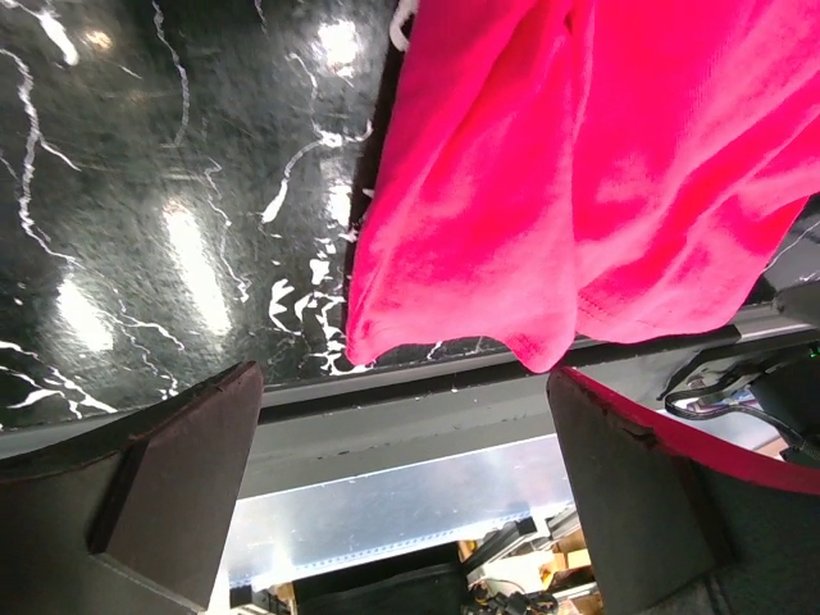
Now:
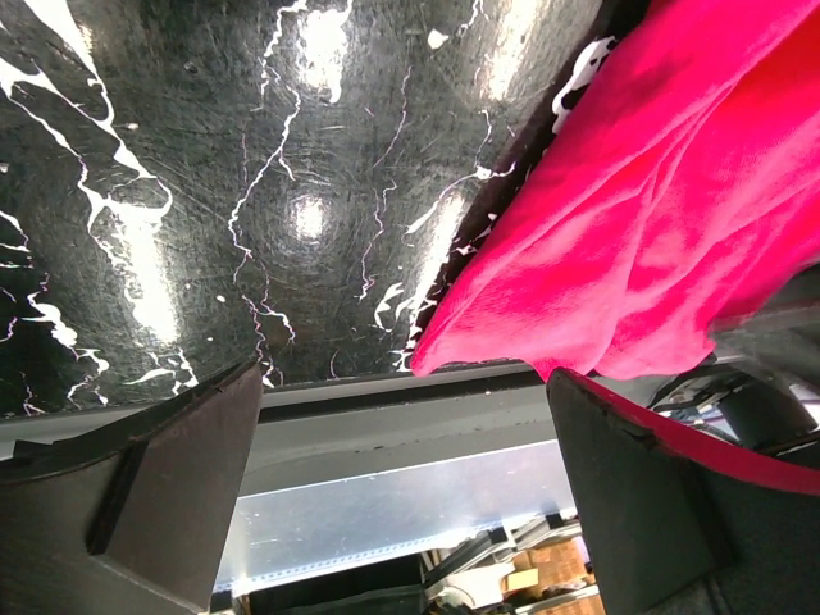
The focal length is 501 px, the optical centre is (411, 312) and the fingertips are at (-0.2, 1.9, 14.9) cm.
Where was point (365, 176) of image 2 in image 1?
[171, 156]
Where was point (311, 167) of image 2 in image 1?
[93, 151]
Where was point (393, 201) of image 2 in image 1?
[226, 185]
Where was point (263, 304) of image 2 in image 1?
[124, 315]
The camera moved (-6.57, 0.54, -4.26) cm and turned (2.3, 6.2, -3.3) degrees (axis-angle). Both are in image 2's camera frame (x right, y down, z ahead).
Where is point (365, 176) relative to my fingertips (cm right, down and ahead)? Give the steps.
Match in image 1: (171, 156)
Lens distortion: small
Without the rotation = (171, 156) rotated by (-2.3, -6.2, 3.3) degrees = (114, 154)
Parallax in x = 114 - 365 = -251 px
Pixels from centre = 114 - 411 = -297 px
Depth = (focal length * move right - pixels from centre * move ahead) / parallax = (501 * (-6.57) - (-297) * (-4.26)) / (-251) = (-3291.57 - 1265.22) / (-251) = -4556.79 / (-251) = 18.2 cm
Right of the camera = (x - centre x) * depth / focal length = (365 - 411) * 18.2 / 501 = -1.7 cm
Down from the camera = (y - centre y) * depth / focal length = (176 - 312) * 18.2 / 501 = -4.9 cm
From the fingertips = (right, down, depth) - fingertips = (-1.7, -4.9, 18.2) - (-0.2, 1.9, 14.9) = (-1.5, -6.8, 3.3) cm
Between the fingers? no
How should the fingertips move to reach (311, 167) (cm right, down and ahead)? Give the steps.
Match in image 1: (93, 151)
Lens distortion: small
Without the rotation = (93, 151) rotated by (-2.3, -6.2, 3.3) degrees = (26, 141)
Parallax in x = 26 - 311 = -285 px
Pixels from centre = 26 - 411 = -385 px
Depth = (focal length * move right - pixels from centre * move ahead) / parallax = (501 * (-6.57) - (-385) * (-4.26)) / (-285) = (-3291.57 - 1640.1) / (-285) = -4931.67 / (-285) = 17.3 cm
Right of the camera = (x - centre x) * depth / focal length = (311 - 411) * 17.3 / 501 = -3.5 cm
Down from the camera = (y - centre y) * depth / focal length = (167 - 312) * 17.3 / 501 = -5.0 cm
From the fingertips = (right, down, depth) - fingertips = (-3.5, -5.0, 17.3) - (-0.2, 1.9, 14.9) = (-3.3, -6.9, 2.4) cm
Between the fingers? no
